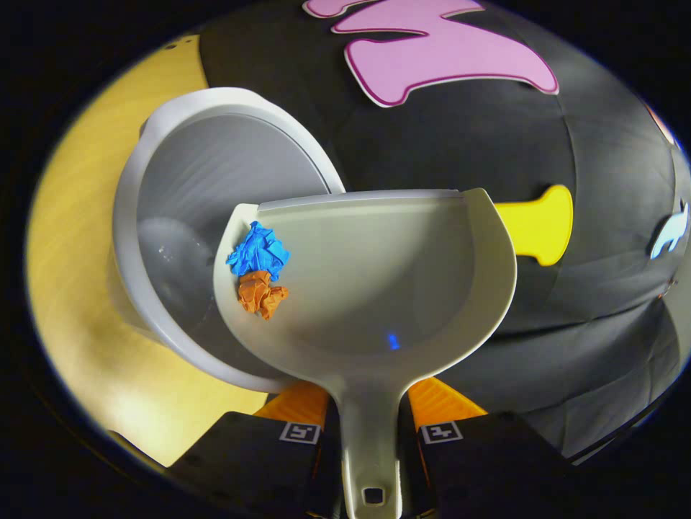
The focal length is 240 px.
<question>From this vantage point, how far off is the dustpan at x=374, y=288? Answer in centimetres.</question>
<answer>16.1 cm</answer>
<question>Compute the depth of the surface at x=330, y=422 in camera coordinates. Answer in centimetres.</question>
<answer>7.5 cm</answer>
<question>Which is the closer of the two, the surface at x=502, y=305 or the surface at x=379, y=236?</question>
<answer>The surface at x=502, y=305</answer>
